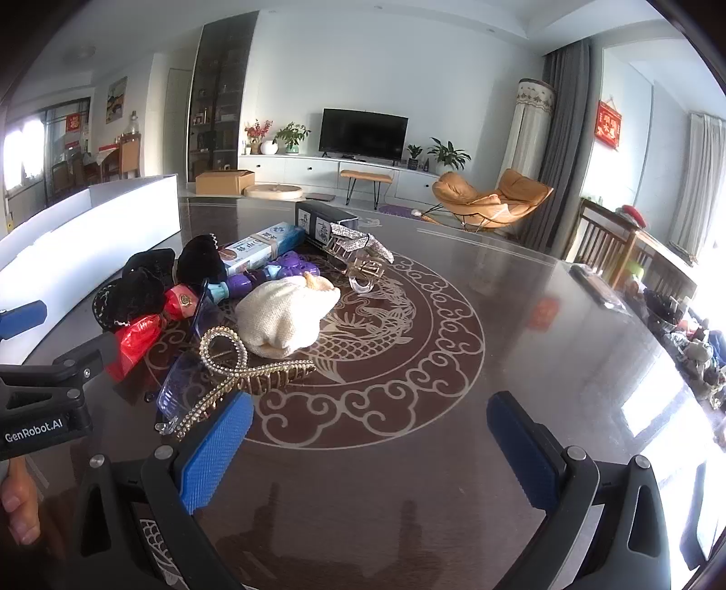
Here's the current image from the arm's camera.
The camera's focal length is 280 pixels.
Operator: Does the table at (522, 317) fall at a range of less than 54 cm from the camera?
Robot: yes
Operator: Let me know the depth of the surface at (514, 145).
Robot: Estimated at 200.3 cm.
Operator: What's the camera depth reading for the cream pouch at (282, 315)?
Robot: Looks like 18.1 cm.
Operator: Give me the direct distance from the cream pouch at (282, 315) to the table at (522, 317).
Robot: It's about 26.9 cm.
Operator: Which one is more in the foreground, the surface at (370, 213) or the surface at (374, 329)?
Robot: Pretty sure it's the surface at (374, 329).
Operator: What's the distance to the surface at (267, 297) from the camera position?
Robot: Around 18.4 cm.
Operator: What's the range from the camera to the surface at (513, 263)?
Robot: 44.9 cm.
